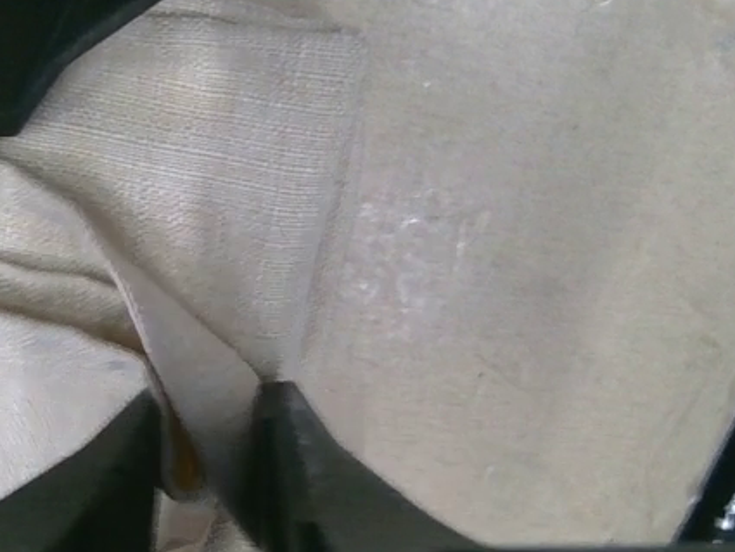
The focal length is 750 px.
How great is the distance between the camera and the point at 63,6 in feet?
0.304

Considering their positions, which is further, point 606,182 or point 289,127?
point 606,182

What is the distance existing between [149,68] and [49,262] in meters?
0.044

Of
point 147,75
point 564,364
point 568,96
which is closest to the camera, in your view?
point 147,75

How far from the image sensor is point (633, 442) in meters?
0.202

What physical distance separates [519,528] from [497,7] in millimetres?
133

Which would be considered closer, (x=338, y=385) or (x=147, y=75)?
(x=147, y=75)

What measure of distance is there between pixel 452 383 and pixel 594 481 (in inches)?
2.12

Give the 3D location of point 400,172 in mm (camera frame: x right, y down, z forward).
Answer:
(6, -21, 156)

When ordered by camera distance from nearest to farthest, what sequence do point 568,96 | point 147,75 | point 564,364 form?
point 147,75
point 568,96
point 564,364

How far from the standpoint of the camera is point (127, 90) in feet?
0.439

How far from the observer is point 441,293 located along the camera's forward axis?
17.0 centimetres

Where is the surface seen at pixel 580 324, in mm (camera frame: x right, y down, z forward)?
(49, 11, 183)

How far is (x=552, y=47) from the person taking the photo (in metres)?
0.154

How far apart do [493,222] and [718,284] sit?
61 mm

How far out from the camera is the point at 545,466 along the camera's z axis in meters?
0.198

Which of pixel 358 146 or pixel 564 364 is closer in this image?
pixel 358 146

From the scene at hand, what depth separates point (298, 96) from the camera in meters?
0.144

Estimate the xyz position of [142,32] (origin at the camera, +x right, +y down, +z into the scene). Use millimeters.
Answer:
(-41, -44, 131)

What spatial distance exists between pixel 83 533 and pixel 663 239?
146 mm

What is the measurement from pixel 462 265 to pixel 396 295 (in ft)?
0.052

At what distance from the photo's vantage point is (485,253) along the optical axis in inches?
6.65

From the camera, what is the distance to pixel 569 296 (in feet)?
0.588
